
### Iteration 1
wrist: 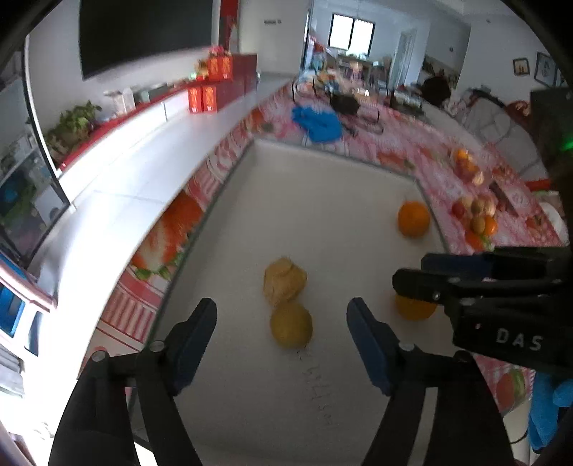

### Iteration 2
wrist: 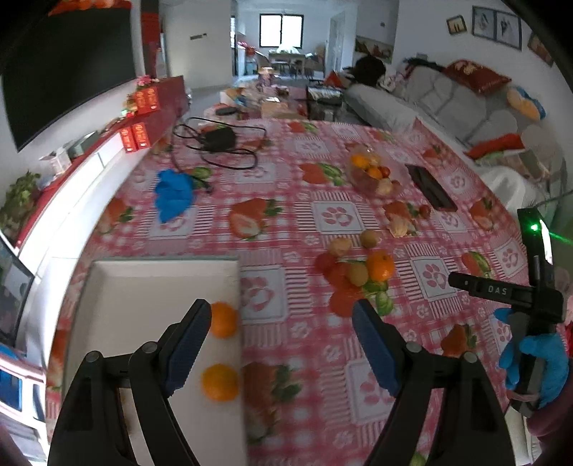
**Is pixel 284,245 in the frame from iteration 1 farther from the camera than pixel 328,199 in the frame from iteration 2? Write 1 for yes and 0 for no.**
0

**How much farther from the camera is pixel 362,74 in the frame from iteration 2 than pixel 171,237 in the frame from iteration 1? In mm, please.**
1762 mm

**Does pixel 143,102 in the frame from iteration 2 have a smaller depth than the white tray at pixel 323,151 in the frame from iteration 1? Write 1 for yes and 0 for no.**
0

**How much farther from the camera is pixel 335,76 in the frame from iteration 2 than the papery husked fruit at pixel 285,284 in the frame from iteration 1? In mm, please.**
1798 mm

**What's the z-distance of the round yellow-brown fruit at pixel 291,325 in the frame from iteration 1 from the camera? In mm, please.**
Approx. 120 mm

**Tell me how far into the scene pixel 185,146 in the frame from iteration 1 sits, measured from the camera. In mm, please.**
Approx. 1374 mm

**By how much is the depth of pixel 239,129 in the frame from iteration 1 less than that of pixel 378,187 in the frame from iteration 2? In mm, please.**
69 mm

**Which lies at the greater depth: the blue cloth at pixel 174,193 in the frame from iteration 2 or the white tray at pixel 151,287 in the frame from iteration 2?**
The blue cloth

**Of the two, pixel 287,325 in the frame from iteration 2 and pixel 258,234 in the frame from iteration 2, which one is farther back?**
Pixel 258,234 in the frame from iteration 2

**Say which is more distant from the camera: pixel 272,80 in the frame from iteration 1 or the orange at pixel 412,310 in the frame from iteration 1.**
Pixel 272,80 in the frame from iteration 1

